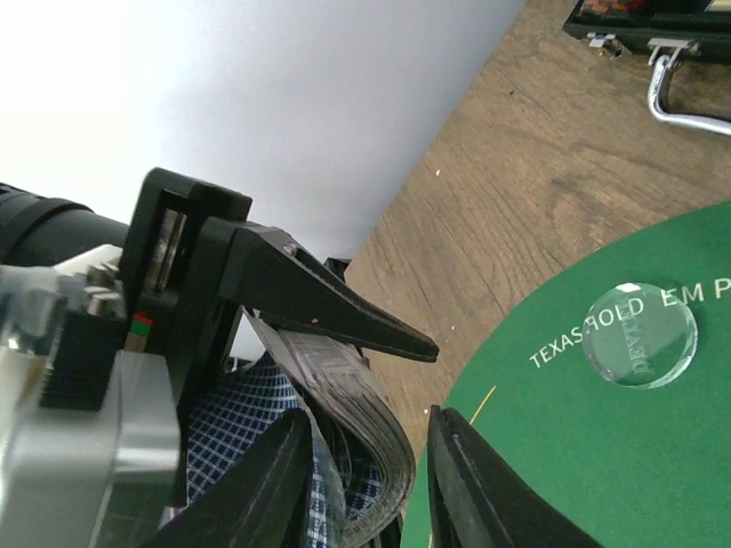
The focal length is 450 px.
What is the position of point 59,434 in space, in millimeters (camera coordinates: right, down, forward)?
(-43, 23, 62)

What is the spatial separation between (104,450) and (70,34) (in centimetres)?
54.8

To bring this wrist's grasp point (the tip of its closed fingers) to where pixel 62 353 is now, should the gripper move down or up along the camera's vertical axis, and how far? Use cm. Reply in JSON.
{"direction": "up", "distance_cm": 2.3}

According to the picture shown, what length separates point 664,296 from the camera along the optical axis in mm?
246

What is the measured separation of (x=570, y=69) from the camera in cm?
37.2

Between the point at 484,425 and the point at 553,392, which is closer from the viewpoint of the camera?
the point at 553,392

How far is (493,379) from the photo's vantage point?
1.123 feet

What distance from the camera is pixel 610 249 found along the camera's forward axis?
29.0 centimetres

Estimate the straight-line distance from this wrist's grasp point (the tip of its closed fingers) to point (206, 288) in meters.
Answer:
0.059

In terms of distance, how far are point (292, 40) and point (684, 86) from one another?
1.273 ft

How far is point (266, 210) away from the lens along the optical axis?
641mm

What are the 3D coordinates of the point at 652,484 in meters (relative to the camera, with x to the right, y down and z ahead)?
(0.151, 0.110, 0.229)

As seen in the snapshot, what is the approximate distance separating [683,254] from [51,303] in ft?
0.960

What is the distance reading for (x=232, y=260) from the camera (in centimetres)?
12.0

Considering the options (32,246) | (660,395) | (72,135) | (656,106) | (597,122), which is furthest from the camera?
(72,135)

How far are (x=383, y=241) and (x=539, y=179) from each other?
0.774ft

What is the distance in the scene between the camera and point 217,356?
0.158m

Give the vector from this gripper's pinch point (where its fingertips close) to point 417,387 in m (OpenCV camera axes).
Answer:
(0.050, 0.073, 0.327)

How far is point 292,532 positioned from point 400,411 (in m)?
0.366

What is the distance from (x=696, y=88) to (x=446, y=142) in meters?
0.262

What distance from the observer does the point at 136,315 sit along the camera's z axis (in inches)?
4.69

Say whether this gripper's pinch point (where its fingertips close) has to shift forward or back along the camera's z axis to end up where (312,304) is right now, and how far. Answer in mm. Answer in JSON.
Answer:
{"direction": "forward", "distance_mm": 34}

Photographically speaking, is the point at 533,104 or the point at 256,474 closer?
the point at 256,474

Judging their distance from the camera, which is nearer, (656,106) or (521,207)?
(656,106)

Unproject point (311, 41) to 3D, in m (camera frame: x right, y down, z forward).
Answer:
(-0.059, -0.266, 0.506)

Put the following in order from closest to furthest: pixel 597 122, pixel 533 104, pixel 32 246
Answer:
1. pixel 32 246
2. pixel 597 122
3. pixel 533 104

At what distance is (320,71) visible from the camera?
1.736 ft
